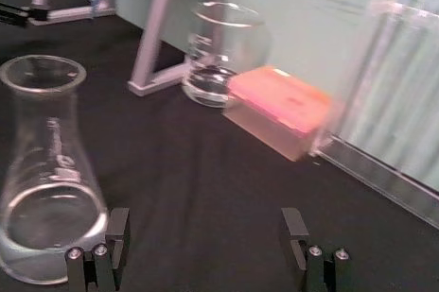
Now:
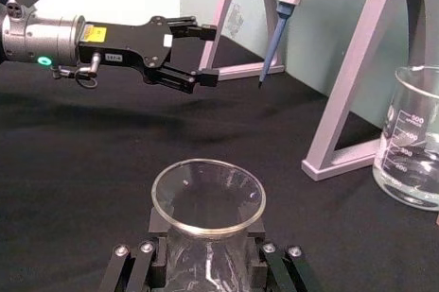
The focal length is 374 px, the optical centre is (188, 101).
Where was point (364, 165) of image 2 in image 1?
[176, 83]
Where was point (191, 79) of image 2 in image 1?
[23, 14]
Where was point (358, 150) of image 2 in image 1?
[171, 71]
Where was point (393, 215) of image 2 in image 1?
[195, 114]
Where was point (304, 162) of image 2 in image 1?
[129, 82]
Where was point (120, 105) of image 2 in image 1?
out of view
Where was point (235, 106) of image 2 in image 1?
[70, 44]
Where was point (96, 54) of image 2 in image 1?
out of view
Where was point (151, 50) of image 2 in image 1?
out of view
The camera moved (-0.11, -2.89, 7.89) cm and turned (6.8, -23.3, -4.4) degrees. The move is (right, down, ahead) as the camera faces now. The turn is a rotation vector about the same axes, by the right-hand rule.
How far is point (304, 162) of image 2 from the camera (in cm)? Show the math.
In image 1: (129, 82)
Lens distortion: small
With the camera's turn undone = (129, 82) rotated by (-6.8, 23.3, 4.4) degrees = (284, 129)
Shift in y = 129 - 162 = -33 px
Pixels from centre = 129 - 101 = 28 px
Depth = (focal length · move down - pixels from centre · move ahead) / shift = (374 · (-2.89) - 28 · 7.89) / (-33) = (-1080.86 - 220.92) / (-33) = -1301.78 / (-33) = 39.4 cm
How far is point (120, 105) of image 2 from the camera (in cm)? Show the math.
In image 1: out of view, so can't triangulate
Depth ≈ 54.2 cm
